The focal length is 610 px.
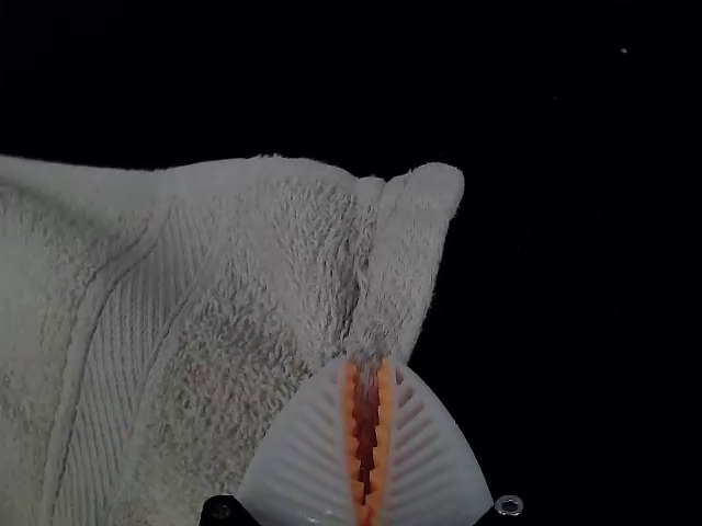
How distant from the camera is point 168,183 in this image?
157 millimetres

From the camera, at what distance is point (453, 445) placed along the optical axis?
106mm

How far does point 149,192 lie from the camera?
157 mm

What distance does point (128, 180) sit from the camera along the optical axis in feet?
0.517
